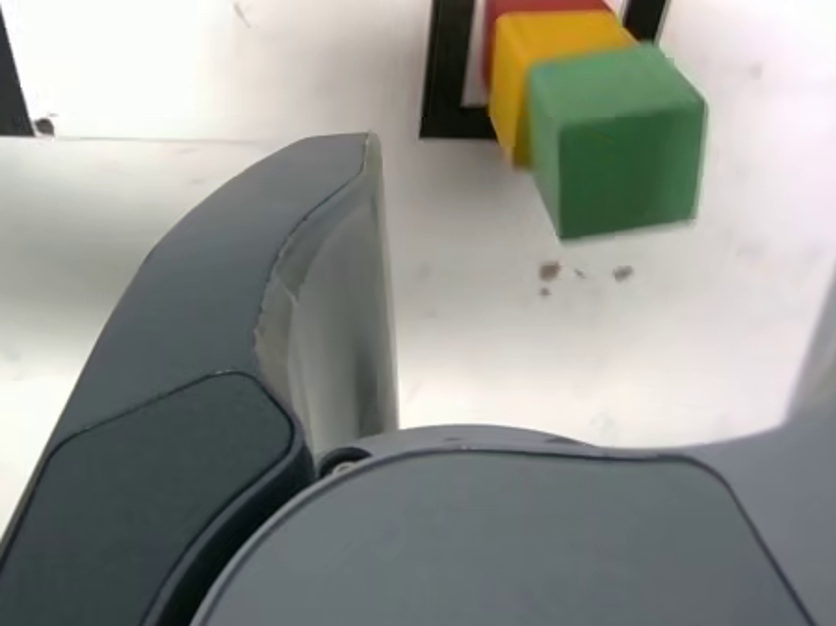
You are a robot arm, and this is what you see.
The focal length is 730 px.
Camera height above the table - 282 millimeters
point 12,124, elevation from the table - 0 millimeters
